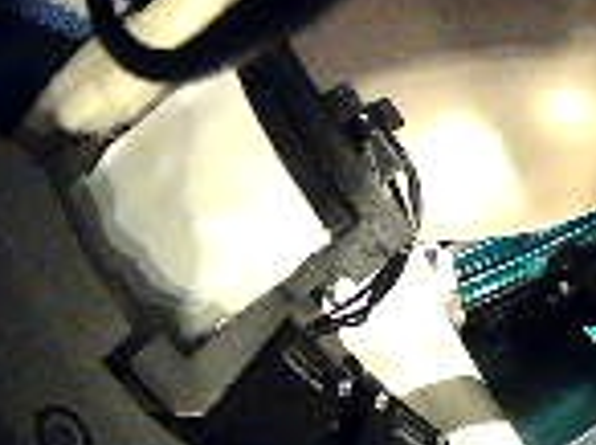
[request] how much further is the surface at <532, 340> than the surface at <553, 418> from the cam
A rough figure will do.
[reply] 11cm
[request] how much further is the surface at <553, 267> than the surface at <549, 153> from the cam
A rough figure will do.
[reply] 14cm
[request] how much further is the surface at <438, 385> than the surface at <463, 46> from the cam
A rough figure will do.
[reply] 6cm
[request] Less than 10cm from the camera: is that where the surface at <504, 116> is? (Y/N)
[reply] N
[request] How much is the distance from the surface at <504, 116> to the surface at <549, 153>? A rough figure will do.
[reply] 6cm
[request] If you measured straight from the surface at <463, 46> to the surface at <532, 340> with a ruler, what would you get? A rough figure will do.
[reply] 39cm
